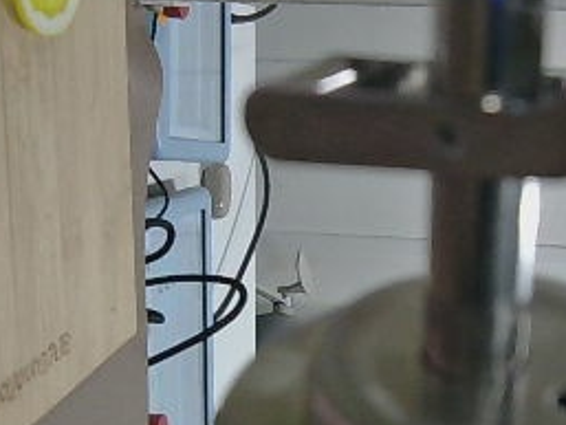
Seen from the camera, which is farther off, the surface at <82, 285> or the surface at <5, 362>?
the surface at <82, 285>
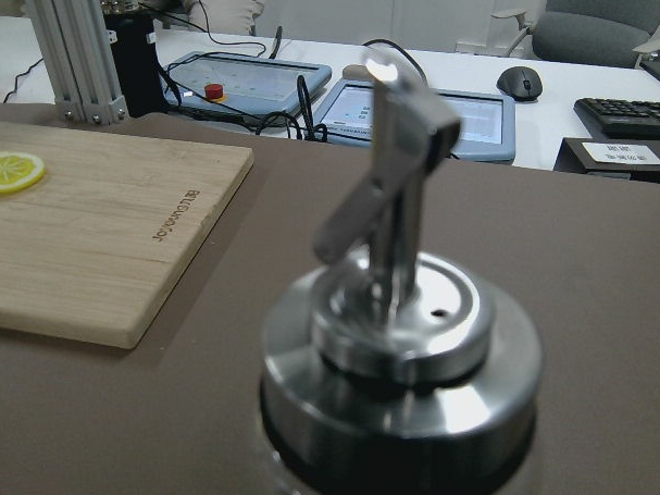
Seen from the camera, which is farther off, the surface at <86, 108> or the surface at <19, 172>?
the surface at <86, 108>
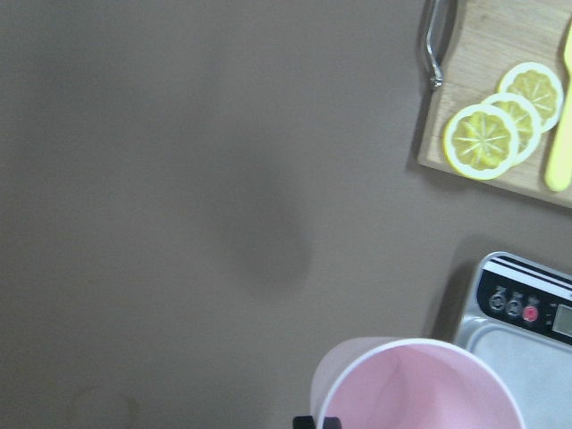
Seen from the camera, which is farther off, the surface at <483, 403> or the surface at <559, 306>?
the surface at <559, 306>
